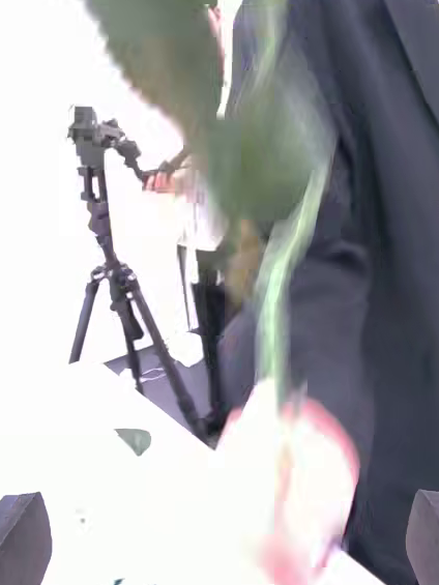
### Give me the depth of pixel x=55, y=106.
A. 6.5 ft
B. 13.7 ft
A

### What distance separates pixel x=10, y=341 from the camera?
A. 10.9 ft
B. 4.6 ft
C. 7.1 ft
C

### camera to pixel x=186, y=439 distance pls
A. 2.5 ft
B. 1.3 ft
C. 0.7 ft
A

### For my depth test, please say which of pixel x=140, y=295 and pixel x=10, y=96 is the farther object.
A. pixel x=140, y=295
B. pixel x=10, y=96
B

### I'd like the distance from the camera to pixel x=87, y=235.
A. 15.1 ft
B. 7.5 ft
C. 30.5 ft
B

